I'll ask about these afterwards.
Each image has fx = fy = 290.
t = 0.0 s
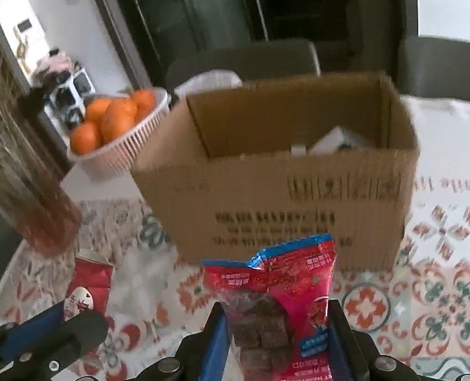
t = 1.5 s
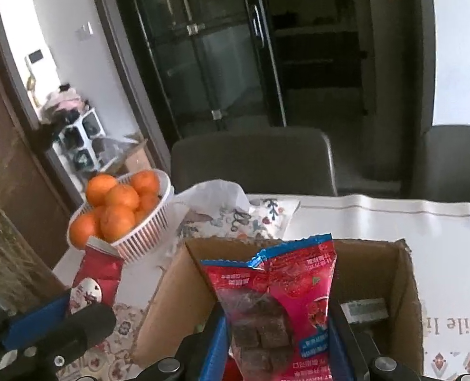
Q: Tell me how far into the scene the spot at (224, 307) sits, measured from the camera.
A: Approximately 108 mm.
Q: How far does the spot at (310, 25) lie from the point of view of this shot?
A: Depth: 2671 mm.
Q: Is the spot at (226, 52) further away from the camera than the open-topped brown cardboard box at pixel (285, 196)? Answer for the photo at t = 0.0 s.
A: yes
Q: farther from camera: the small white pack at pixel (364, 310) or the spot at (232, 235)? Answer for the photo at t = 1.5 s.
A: the spot at (232, 235)
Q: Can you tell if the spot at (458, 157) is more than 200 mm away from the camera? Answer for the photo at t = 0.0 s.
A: yes
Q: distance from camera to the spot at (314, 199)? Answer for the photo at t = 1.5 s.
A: Close to 548 mm.
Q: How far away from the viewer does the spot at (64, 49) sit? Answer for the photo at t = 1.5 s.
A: 1503 mm or so.
